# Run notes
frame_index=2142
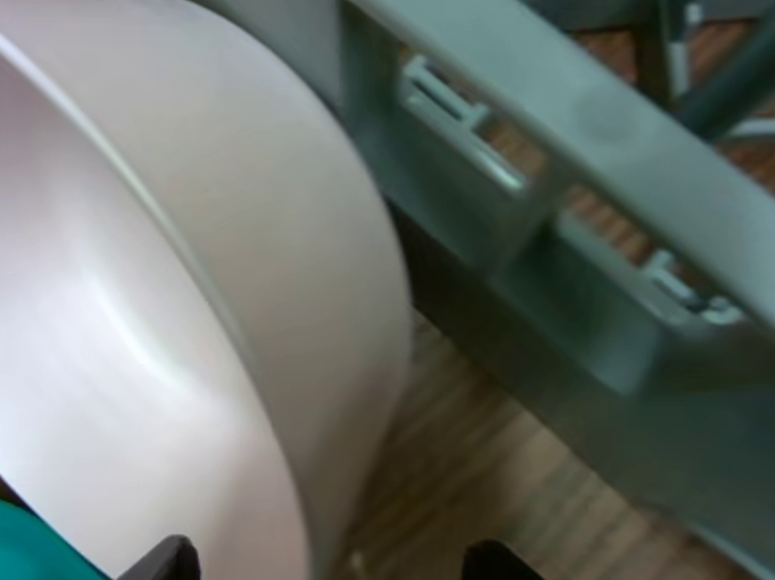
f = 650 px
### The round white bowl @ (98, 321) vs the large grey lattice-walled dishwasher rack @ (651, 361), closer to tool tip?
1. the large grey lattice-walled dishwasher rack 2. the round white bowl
1

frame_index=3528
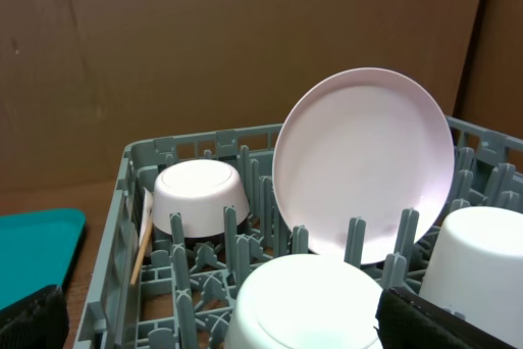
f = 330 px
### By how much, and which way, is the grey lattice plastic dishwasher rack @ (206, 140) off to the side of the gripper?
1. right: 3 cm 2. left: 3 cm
2

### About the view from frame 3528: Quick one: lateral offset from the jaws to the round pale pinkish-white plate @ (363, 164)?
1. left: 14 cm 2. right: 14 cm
2

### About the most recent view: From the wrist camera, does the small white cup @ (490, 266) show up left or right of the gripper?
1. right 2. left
1

